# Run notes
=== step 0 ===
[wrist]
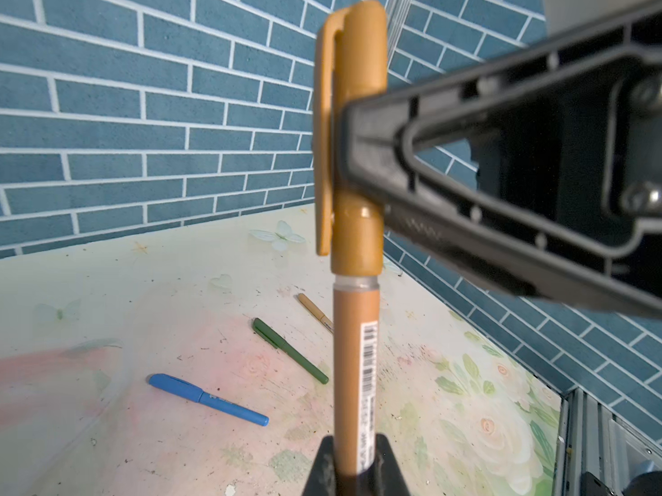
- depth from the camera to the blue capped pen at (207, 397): 34.6 centimetres
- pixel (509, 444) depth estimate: 43.3 centimetres
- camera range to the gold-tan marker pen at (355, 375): 6.9 centimetres
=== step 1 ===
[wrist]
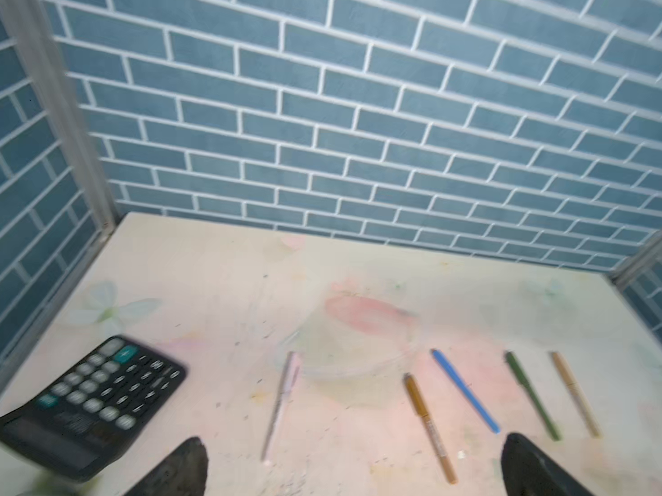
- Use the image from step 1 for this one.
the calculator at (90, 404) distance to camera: 35.0 centimetres
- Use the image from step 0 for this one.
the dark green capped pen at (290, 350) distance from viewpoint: 43.5 centimetres
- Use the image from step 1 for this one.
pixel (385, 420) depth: 39.9 centimetres
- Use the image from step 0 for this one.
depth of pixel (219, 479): 29.7 centimetres
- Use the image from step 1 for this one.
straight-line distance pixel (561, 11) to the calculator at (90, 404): 75.7 centimetres
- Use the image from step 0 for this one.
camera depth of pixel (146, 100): 44.6 centimetres
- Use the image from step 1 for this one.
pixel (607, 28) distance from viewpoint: 43.1 centimetres
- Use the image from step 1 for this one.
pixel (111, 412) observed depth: 34.8 centimetres
